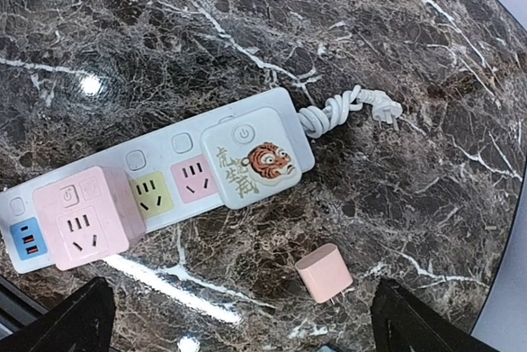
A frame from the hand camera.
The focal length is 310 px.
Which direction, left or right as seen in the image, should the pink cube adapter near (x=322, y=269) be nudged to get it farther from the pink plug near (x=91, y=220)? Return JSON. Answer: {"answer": "right"}
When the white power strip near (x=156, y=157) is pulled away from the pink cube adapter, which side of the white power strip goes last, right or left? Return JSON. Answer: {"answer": "right"}
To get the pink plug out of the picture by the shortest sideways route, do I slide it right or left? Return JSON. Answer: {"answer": "left"}
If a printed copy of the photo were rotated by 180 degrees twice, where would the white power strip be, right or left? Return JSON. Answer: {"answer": "left"}
